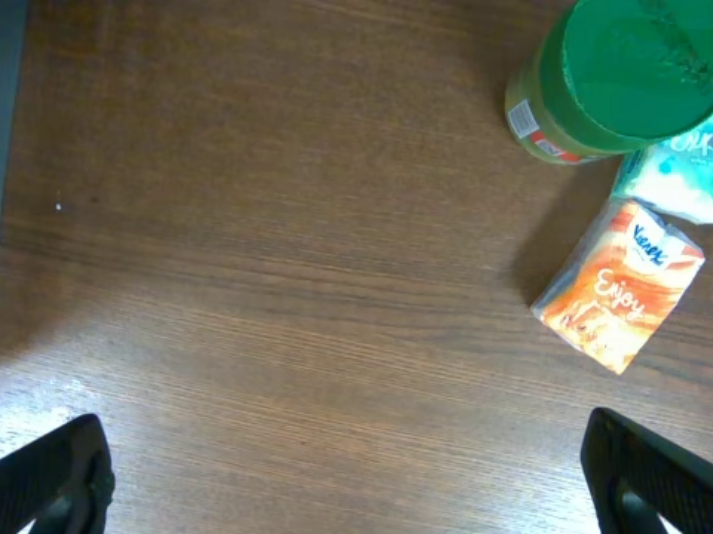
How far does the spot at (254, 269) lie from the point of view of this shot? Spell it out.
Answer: twenty-eight centimetres
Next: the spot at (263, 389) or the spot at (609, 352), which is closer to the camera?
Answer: the spot at (609, 352)
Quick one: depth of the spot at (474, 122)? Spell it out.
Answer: twenty-seven centimetres
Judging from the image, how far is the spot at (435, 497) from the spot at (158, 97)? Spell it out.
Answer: twenty-nine centimetres
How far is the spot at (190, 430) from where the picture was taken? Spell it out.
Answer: twenty-nine centimetres
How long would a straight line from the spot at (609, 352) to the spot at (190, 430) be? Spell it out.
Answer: twenty-four centimetres
